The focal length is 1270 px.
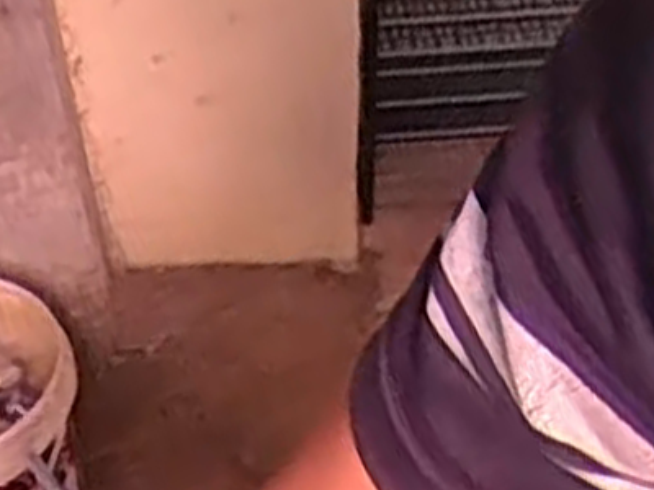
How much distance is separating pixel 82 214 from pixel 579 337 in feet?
5.009

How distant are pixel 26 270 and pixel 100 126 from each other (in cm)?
23.7

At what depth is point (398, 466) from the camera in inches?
12.98

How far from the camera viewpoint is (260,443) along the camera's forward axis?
1822 mm

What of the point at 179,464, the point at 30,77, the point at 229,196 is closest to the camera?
the point at 30,77

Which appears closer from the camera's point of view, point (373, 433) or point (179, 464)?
point (373, 433)

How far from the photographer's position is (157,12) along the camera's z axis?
1.737m

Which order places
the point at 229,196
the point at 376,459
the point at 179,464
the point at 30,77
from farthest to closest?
the point at 229,196 → the point at 179,464 → the point at 30,77 → the point at 376,459

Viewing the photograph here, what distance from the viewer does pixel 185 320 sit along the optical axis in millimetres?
1957

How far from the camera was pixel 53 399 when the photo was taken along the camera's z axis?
4.678 ft

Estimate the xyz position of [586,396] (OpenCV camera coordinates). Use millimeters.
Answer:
(57, 34, 288)

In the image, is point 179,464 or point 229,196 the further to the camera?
point 229,196

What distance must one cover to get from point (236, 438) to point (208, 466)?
0.063m

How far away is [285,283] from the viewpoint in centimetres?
202.9

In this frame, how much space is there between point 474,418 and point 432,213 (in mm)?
1826

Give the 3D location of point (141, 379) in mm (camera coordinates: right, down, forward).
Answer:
(-277, 202, 1888)

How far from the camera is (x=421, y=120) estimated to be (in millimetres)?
2089

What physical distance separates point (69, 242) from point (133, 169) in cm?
18.3

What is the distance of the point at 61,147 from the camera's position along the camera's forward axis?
65.84 inches

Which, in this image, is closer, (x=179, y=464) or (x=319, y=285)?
(x=179, y=464)

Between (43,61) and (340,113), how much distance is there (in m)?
0.563

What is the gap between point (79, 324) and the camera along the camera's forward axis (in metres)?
1.841

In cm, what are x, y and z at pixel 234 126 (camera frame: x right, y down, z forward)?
(-13.9, -17.8, 191.7)
